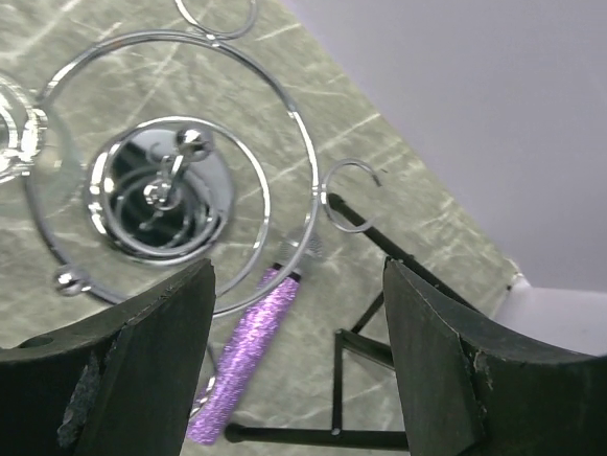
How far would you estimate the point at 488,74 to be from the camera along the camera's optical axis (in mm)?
400

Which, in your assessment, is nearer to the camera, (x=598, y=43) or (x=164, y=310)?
(x=164, y=310)

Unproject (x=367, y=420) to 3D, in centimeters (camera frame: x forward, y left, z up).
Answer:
(51.1, -7.9, -23.9)

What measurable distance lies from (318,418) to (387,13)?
0.46m

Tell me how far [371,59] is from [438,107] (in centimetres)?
9.7

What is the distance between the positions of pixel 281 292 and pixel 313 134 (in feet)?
0.65

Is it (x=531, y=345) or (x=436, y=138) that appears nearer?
(x=531, y=345)

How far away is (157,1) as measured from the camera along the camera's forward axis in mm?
437

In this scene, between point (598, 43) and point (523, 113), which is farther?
point (523, 113)

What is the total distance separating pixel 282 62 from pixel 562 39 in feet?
0.96

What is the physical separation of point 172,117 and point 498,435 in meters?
0.44

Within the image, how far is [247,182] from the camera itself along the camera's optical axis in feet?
1.53

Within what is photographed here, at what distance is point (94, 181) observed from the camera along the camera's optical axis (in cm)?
40.5

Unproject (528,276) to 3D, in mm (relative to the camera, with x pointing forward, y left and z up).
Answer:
(623, -346, -75)

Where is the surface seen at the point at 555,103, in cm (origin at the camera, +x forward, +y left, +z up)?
(37.9, -23.9, 11.9)

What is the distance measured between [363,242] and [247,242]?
15.0cm

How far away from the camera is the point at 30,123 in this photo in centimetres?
18.7

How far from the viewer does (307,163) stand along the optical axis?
0.50 metres

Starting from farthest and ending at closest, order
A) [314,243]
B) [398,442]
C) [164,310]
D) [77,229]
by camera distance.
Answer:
[314,243]
[77,229]
[398,442]
[164,310]

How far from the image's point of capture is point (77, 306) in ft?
1.30

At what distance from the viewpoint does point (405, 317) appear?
11.4 centimetres

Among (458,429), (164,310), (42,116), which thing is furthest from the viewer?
(42,116)

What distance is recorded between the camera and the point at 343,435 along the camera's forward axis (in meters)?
0.33
